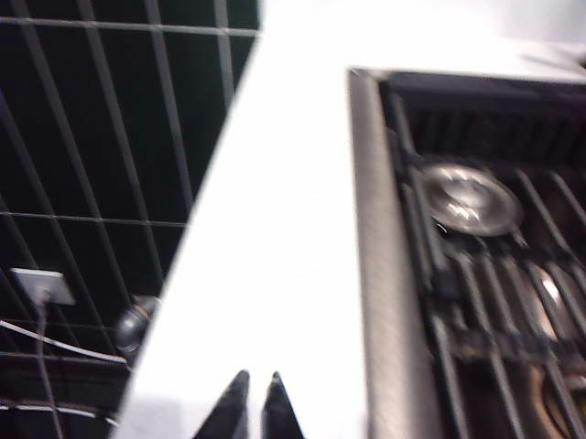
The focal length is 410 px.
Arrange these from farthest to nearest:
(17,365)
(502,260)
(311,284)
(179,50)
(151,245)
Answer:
(17,365)
(151,245)
(179,50)
(502,260)
(311,284)

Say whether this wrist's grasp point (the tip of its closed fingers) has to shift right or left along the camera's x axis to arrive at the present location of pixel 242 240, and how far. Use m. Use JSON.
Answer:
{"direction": "left", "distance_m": 0.020}

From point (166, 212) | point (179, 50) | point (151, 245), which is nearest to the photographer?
point (179, 50)

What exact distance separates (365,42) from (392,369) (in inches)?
15.21

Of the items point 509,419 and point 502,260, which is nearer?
point 509,419

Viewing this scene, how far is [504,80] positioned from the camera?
36.3cm

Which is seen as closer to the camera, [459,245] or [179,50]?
[459,245]

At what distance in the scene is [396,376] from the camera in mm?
154

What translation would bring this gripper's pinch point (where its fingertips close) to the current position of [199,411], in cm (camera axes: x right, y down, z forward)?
(-2.6, 2.7, 4.8)

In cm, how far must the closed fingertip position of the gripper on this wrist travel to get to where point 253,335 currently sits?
7.4

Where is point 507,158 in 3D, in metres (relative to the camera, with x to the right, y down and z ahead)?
(0.191, -0.057, 0.386)

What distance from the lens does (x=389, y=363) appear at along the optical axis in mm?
158

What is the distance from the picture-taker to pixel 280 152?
10.78 inches

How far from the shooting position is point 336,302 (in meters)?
0.182

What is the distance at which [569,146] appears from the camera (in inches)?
14.65

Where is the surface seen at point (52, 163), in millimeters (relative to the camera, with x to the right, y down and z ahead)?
(-360, -83, 607)

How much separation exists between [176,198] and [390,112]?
1.312ft

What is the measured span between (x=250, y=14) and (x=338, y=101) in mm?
206

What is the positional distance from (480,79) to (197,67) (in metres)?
0.321

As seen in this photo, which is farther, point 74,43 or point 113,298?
point 113,298

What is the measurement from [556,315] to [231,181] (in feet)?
0.721

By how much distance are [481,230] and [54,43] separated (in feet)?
1.682

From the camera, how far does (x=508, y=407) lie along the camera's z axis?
217 millimetres

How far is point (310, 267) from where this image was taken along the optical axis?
19.7 cm

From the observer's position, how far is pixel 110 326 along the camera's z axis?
2.835ft

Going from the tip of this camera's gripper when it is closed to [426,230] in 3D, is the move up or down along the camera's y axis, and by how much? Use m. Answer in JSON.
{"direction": "up", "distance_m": 0.033}

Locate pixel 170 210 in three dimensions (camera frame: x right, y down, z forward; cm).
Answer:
(-20.4, -1.5, 65.3)
